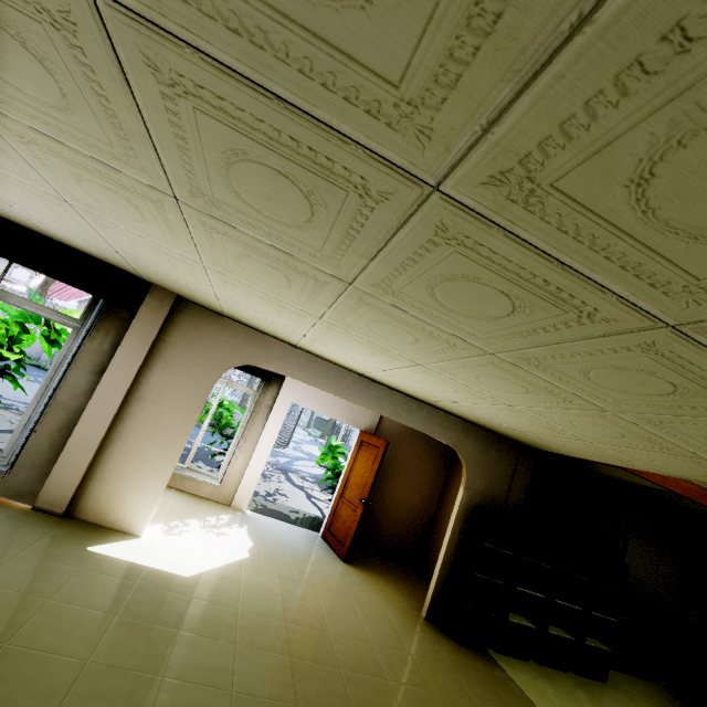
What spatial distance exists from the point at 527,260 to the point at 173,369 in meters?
4.29

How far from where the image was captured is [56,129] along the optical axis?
1603mm

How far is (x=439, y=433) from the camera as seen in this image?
5.27 m

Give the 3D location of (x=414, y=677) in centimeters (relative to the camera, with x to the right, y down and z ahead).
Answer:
(62, 327, 356)

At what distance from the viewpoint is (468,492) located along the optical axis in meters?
5.30

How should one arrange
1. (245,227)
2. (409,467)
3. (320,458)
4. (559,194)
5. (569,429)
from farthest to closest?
(320,458)
(409,467)
(569,429)
(245,227)
(559,194)

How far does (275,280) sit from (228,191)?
3.05 feet

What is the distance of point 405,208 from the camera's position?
120 cm

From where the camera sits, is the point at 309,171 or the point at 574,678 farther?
the point at 574,678

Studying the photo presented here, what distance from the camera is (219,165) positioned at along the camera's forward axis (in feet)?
4.53

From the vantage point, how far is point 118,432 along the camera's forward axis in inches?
164

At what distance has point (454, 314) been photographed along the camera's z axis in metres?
1.88

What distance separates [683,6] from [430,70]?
0.40m

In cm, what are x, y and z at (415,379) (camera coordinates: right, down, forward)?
(69, 29, 389)

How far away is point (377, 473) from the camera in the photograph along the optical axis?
241 inches

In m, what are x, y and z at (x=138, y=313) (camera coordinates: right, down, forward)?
(-2.61, -0.49, 4.30)

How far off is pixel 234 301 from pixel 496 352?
8.41 ft

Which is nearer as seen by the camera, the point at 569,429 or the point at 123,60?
the point at 123,60

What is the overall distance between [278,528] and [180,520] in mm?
1802

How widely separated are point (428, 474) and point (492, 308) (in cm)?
643

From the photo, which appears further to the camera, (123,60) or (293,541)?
(293,541)

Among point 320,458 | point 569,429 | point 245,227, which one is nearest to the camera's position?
point 245,227

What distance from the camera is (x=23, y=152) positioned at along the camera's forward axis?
2.00m
